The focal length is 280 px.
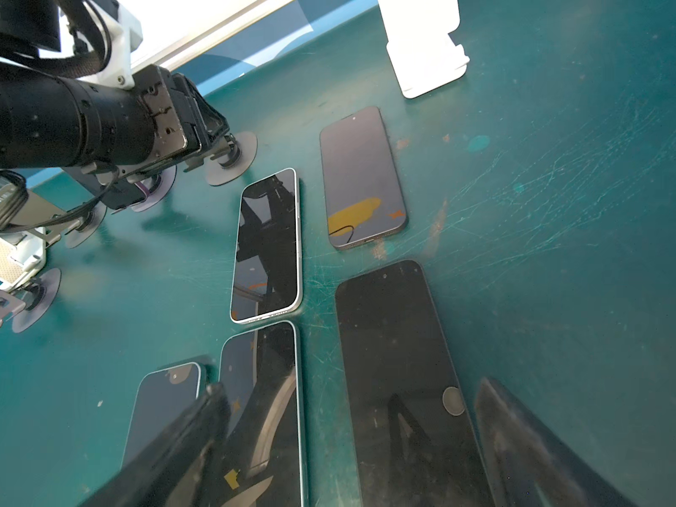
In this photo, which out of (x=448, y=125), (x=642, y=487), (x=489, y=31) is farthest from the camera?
(x=489, y=31)

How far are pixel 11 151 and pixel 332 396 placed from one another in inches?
9.22

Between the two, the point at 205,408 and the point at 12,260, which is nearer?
the point at 205,408

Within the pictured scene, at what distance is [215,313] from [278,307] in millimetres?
74

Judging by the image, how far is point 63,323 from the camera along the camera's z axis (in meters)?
0.37

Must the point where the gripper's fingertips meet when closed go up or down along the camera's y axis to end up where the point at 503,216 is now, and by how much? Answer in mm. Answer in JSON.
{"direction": "up", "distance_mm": 70}

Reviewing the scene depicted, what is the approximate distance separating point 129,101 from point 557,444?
30.8 centimetres

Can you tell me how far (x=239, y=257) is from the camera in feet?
0.95

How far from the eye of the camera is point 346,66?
0.36 meters

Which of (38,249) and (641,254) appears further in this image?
(38,249)

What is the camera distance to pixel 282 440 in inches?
7.90

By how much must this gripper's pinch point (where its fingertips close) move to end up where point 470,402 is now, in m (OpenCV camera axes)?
(0.075, 0.037, 0.072)

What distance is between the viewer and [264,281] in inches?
10.38

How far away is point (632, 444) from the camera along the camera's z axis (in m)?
0.14

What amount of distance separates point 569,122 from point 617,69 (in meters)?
0.06

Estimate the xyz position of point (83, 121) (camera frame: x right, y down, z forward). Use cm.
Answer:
(-16.8, -8.2, 18.8)

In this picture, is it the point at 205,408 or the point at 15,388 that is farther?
the point at 15,388

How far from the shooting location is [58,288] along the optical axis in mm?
410

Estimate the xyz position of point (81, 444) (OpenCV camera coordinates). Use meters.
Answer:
(-0.231, 0.160, 0.277)

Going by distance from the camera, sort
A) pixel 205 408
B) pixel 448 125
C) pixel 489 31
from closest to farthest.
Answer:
pixel 205 408 < pixel 448 125 < pixel 489 31

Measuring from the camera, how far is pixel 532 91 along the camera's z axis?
0.23 m

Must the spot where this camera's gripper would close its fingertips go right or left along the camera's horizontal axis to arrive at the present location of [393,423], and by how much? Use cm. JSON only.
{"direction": "right", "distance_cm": 3.1}

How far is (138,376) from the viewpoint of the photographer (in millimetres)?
285

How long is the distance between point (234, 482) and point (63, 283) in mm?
391

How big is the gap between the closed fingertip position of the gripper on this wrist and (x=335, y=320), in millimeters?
128

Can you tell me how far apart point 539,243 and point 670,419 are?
98 millimetres

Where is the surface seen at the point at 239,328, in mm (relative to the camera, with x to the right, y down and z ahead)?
(-86, 61, 259)
